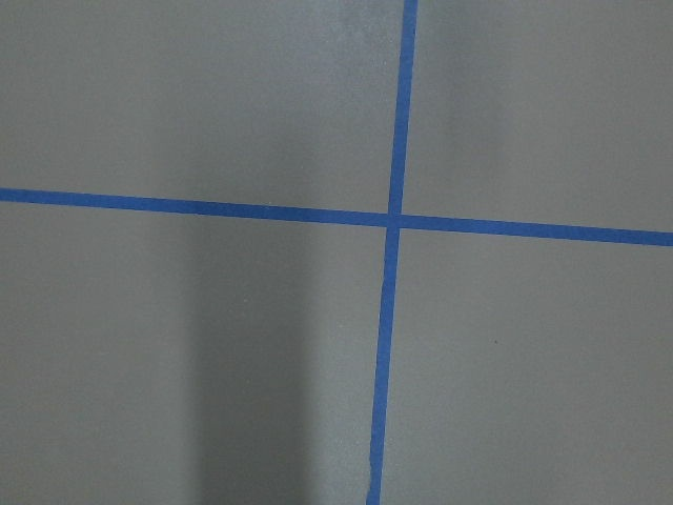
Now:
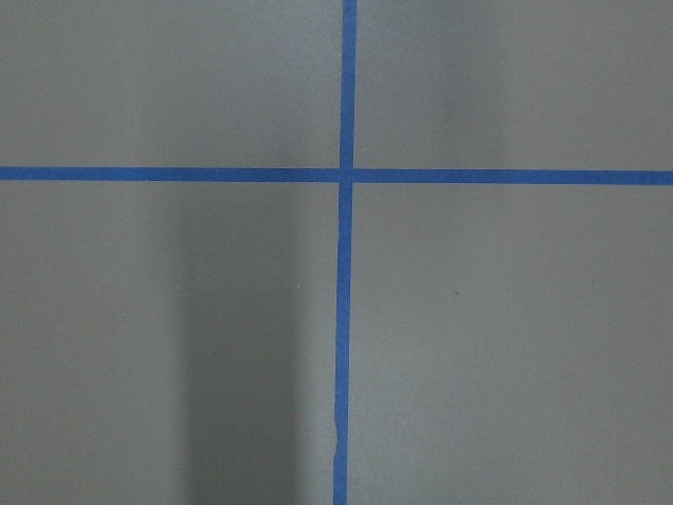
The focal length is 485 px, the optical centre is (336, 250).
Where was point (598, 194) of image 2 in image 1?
[639, 252]
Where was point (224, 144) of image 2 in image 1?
[275, 184]
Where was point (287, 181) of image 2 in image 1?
[335, 223]
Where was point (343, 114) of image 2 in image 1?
[394, 161]
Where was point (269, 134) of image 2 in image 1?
[320, 176]
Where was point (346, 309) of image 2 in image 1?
[387, 352]
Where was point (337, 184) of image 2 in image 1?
[383, 228]
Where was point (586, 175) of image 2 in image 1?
[627, 233]
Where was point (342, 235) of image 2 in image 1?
[386, 278]
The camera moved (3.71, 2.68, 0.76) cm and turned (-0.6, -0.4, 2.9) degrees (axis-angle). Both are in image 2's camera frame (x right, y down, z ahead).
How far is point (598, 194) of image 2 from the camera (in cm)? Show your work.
Same point in image 1: (639, 252)
Lens distortion: small
With the camera's turn undone = (639, 252) rotated by (0.6, 0.4, -2.9) degrees = (643, 231)
Parallax in x = 643 − 598 = 45 px
Pixels from centre = 643 − 336 = 307 px
Depth = (focal length × move right − pixels from centre × move ahead) ÷ parallax = (485 × 3.71 − 307 × 0.76) ÷ 45 = (1799.35 − 233.32) ÷ 45 = 1566.03 ÷ 45 = 34.8 cm
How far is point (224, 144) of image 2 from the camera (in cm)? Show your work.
Same point in image 1: (275, 184)
Lens distortion: small
With the camera's turn undone = (275, 184) rotated by (0.6, 0.4, -2.9) degrees = (275, 182)
Parallax in x = 275 − 224 = 51 px
Pixels from centre = 275 − 336 = -61 px
Depth = (focal length × move right − pixels from centre × move ahead) ÷ parallax = (485 × 3.71 − (-61) × 0.76) ÷ 51 = (1799.35 − (-46.36)) ÷ 51 = 1845.71 ÷ 51 = 36.2 cm
